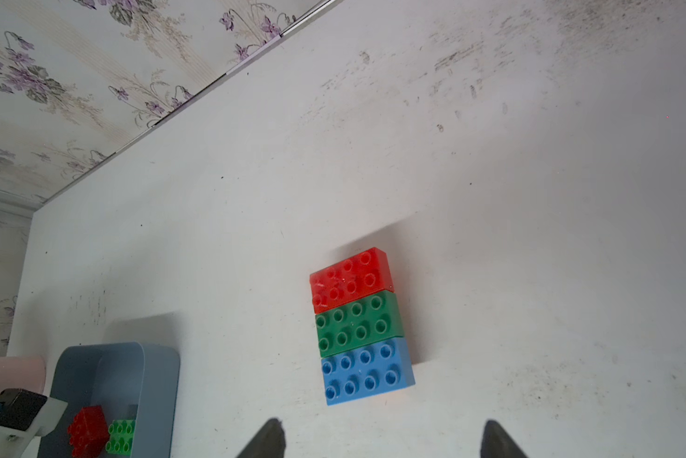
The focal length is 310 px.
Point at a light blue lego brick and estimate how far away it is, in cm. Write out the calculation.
Location: (368, 371)
Edge pixels: (323, 380), (409, 360)
Size in pixels = sqrt((409 - 323)^2 + (380 - 360)^2) = 88 px
Real size ≈ 6.6 cm
Depth = focal length * real size / size in pixels = 310 * 6.6 / 88 = 23.2 cm
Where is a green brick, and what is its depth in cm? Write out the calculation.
Location: (361, 323)
Edge pixels: (317, 334), (399, 311)
Size in pixels = sqrt((399 - 317)^2 + (334 - 311)^2) = 85 px
Real size ≈ 6.6 cm
Depth = focal length * real size / size in pixels = 310 * 6.6 / 85 = 24.1 cm
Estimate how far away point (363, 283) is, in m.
0.231
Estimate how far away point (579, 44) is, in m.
0.249
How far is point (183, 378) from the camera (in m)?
0.349
